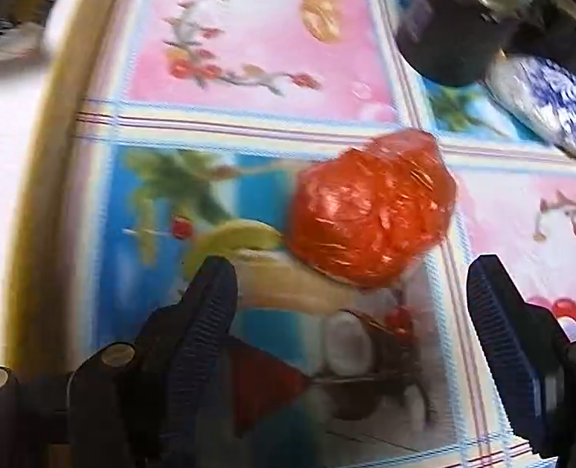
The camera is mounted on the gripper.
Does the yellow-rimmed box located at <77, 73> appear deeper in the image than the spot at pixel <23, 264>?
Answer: yes
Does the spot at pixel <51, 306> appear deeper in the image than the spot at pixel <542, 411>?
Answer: yes
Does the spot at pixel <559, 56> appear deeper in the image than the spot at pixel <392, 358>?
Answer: yes
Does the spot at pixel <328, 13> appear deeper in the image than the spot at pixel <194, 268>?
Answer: yes
